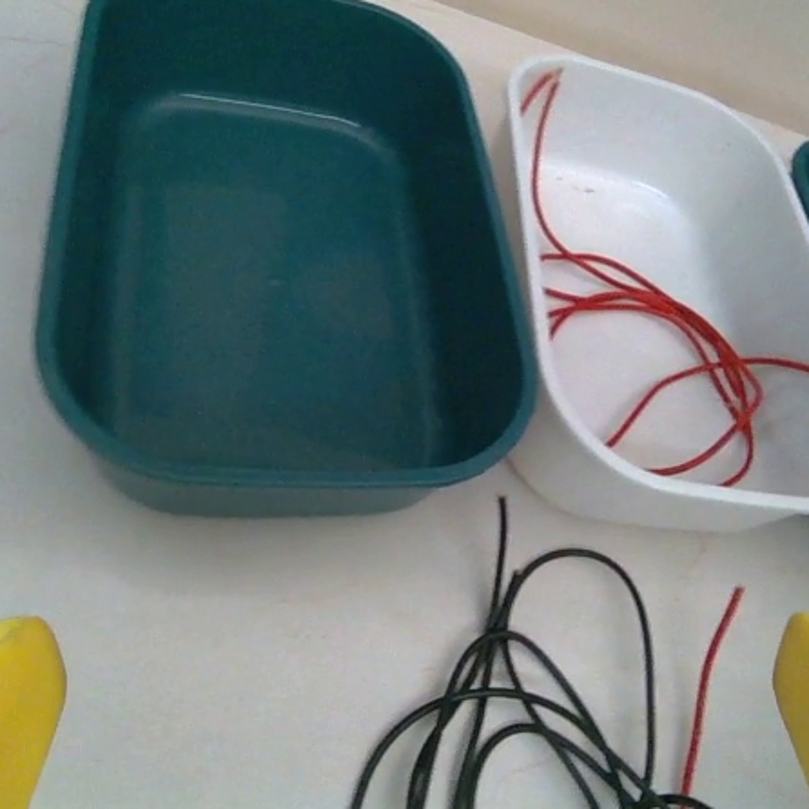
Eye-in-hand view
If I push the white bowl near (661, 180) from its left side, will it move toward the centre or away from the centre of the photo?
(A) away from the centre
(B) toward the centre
(A)
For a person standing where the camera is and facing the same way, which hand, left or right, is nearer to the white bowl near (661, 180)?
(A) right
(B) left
(A)
